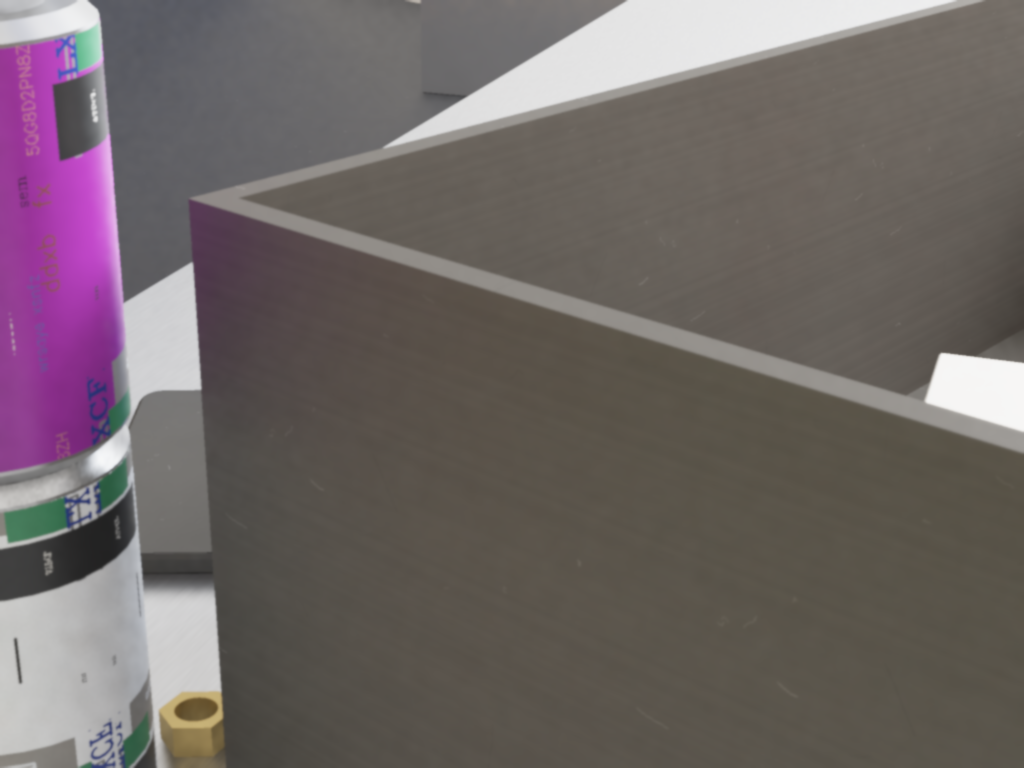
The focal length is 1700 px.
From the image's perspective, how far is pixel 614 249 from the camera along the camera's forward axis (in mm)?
553

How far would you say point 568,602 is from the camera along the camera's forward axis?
1.231ft

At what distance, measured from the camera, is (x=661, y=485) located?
1.138ft

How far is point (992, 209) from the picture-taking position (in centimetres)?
76.1

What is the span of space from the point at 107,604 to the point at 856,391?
0.706 ft

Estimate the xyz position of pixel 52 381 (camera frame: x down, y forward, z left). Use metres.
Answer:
(-0.001, 0.405, 0.109)

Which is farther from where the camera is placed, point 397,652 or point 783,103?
point 783,103

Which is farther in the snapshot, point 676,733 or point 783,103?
point 783,103

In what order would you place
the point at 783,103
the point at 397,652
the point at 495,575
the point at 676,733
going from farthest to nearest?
the point at 783,103, the point at 397,652, the point at 495,575, the point at 676,733

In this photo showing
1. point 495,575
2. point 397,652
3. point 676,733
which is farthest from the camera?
point 397,652

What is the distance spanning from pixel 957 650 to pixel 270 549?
19.8cm

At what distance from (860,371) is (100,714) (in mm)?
374

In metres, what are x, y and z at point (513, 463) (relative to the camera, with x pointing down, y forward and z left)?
(0.017, 0.374, 0.000)

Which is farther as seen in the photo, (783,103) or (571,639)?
(783,103)

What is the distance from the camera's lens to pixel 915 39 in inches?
26.28

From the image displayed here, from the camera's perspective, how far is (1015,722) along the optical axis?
1.003 ft

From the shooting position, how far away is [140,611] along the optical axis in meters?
0.457

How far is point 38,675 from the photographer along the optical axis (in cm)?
42.8

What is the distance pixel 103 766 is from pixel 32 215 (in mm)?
152

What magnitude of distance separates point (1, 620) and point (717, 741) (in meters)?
0.180

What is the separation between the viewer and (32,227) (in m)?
0.390

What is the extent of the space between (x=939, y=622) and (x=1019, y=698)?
0.019 m

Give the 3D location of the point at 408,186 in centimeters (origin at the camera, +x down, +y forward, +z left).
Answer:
(-5.5, 47.2, 2.9)
